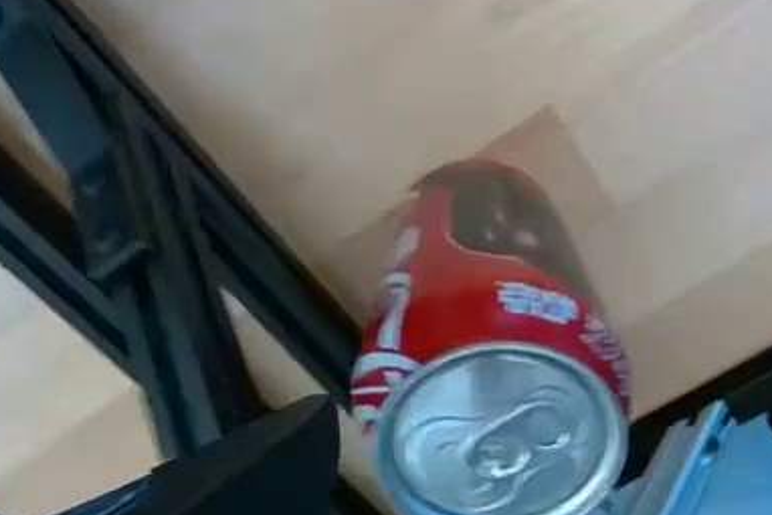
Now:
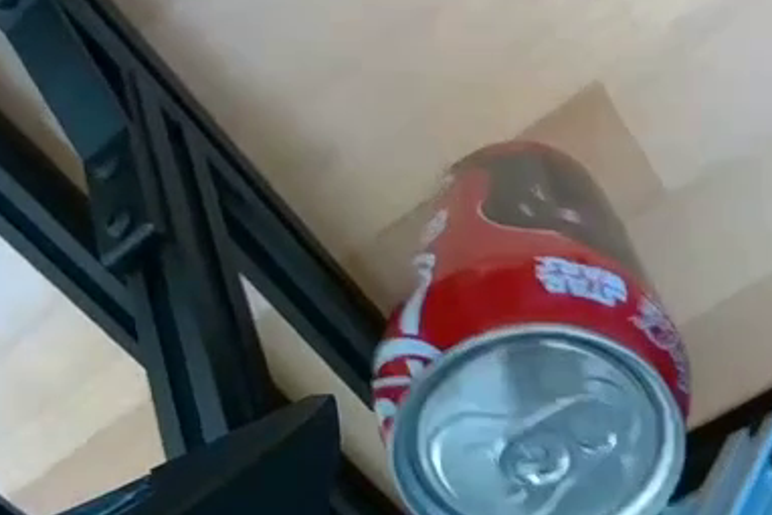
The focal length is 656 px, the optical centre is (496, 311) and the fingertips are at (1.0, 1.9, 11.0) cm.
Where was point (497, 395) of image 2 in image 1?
[465, 401]
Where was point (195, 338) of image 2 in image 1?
[185, 350]
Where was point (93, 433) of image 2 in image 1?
[62, 434]
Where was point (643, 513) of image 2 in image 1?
[591, 499]
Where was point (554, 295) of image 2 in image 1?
[514, 316]
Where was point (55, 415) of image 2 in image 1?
[23, 417]
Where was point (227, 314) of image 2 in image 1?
[212, 325]
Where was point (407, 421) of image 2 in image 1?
[388, 424]
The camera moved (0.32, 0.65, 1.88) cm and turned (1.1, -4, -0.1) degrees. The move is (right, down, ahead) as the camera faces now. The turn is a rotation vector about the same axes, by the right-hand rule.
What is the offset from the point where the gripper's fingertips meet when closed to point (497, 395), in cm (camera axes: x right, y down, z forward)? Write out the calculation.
Same point in image 1: (465, 401)
Lens distortion: small
Corrected for the turn = (465, 401) rotated by (-1.1, 4, 0.1) degrees = (511, 414)
Shift in y = 414 − 395 = 19 px
Pixels from centre = 414 − 311 = 103 px
Depth = (focal length × move down − pixels from centre × move ahead) ÷ shift = (656 × 0.65 − 103 × 1.88) ÷ 19 = (426.4 − 193.64) ÷ 19 = 232.76 ÷ 19 = 12.3 cm
Right of the camera = (x − centre x) × depth ÷ focal length = (497 − 496) × 12.3 ÷ 656 = 0.0 cm
Down from the camera = (y − centre y) × depth ÷ focal length = (395 − 311) × 12.3 ÷ 656 = 1.6 cm
Offset = (right, down, depth) − fingertips = (0.0, 1.6, 12.3) − (1.0, 1.9, 11.0) = (-1.0, -0.3, 1.3) cm
Would closing now pinch that exact spot? maybe
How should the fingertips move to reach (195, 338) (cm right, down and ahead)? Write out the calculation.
Same point in image 1: (185, 350)
Lens distortion: small
Corrected for the turn = (185, 350) rotated by (-1.1, 4, 0.1) degrees = (239, 361)
Shift in x = 239 − 195 = 44 px
Pixels from centre = 239 − 496 = -257 px
Depth = (focal length × move right − pixels from centre × move ahead) ÷ shift = (656 × 0.32 − (-257) × 1.88) ÷ 44 = (209.92 − (-483.16)) ÷ 44 = 693.08 ÷ 44 = 15.8 cm
Right of the camera = (x − centre x) × depth ÷ focal length = (195 − 496) × 15.8 ÷ 656 = -7.2 cm
Down from the camera = (y − centre y) × depth ÷ focal length = (338 − 311) × 15.8 ÷ 656 = 0.7 cm
Offset = (right, down, depth) − fingertips = (-7.2, 0.7, 15.8) − (1.0, 1.9, 11.0) = (-8.2, -1.2, 4.8) cm
Would closing now pinch that exact spot? no
